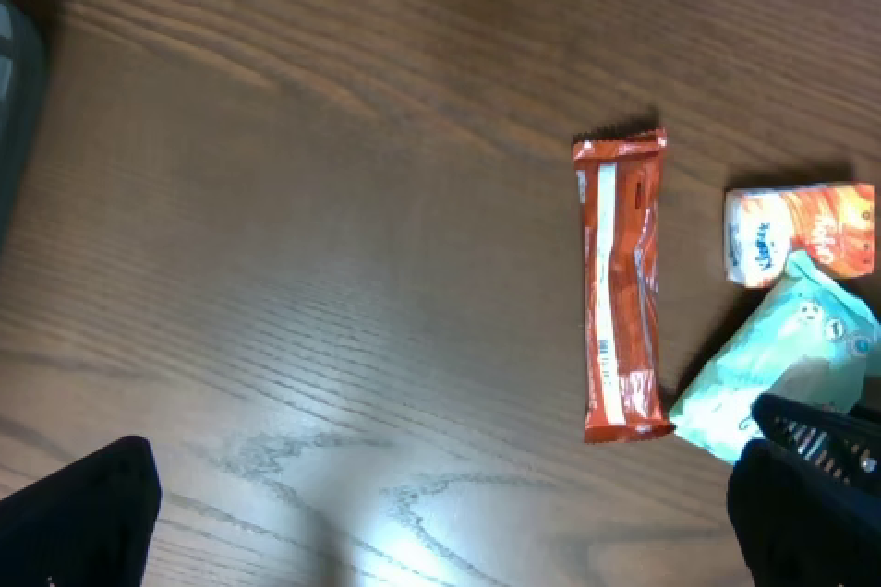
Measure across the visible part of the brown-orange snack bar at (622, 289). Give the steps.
True size: about 17.9 cm
Opposite edges: (619, 140), (627, 441)
Apparent size = sqrt((627 - 619)^2 + (441 - 140)^2) = 301 px
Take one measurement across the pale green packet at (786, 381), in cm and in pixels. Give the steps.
True size: about 11.7 cm
Opposite edges: (720, 458), (857, 299)
Apparent size = sqrt((857 - 720)^2 + (458 - 299)^2) = 210 px
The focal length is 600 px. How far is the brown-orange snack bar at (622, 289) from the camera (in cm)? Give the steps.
Distance from the camera = focal length * true size / apparent size = 600 * 17.9 / 301 = 35.7 cm
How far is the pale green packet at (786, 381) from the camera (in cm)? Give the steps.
Distance from the camera = focal length * true size / apparent size = 600 * 11.7 / 210 = 33.4 cm
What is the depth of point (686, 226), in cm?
35.8
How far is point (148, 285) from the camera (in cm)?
35.3
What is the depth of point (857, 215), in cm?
32.7
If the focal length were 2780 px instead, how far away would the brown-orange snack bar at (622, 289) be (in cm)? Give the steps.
Distance from the camera = focal length * true size / apparent size = 2780 * 17.9 / 301 = 165.3 cm
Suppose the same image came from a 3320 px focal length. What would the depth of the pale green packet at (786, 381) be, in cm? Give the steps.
Distance from the camera = focal length * true size / apparent size = 3320 * 11.7 / 210 = 185.0 cm
